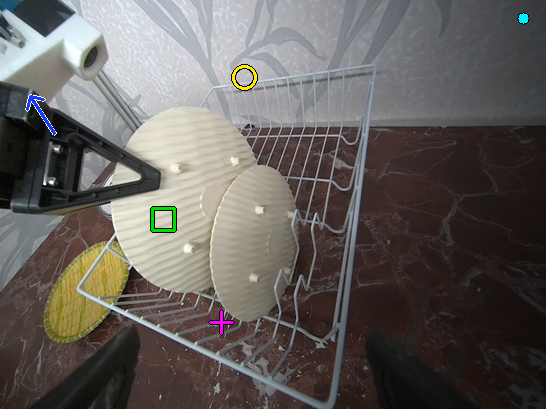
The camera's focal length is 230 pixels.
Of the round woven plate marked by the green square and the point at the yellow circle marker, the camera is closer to the round woven plate marked by the green square.
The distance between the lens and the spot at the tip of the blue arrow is 119 millimeters.
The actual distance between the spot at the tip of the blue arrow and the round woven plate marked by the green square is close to 112 millimeters.
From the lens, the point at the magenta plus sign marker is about 337 millimeters away.
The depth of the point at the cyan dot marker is 359 millimeters.
